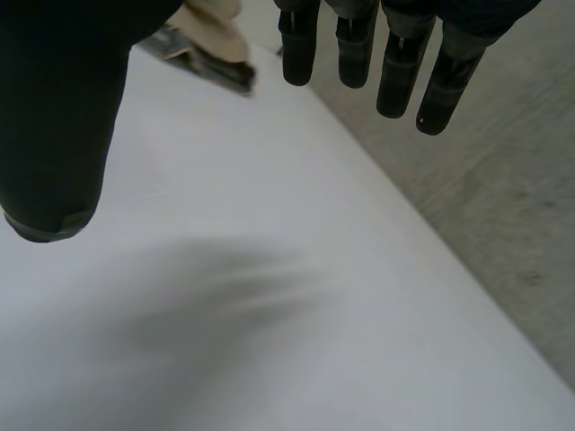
The beige garment located at (211, 39) closer than point (248, 368)? nope
Looking at this photo, is point (198, 39) farther from the camera than point (176, 202)? yep
What's the depth to point (553, 120)? roughly 0.559 m
Hey, which is nearer the camera, point (238, 87) or point (411, 171)? point (238, 87)
I need the actual distance from the beige garment located at (211, 39) to point (238, 87), not the on-screen one. roughly 0.074 m
Next, the distance between point (553, 120) and point (176, 202). roughly 0.603 m
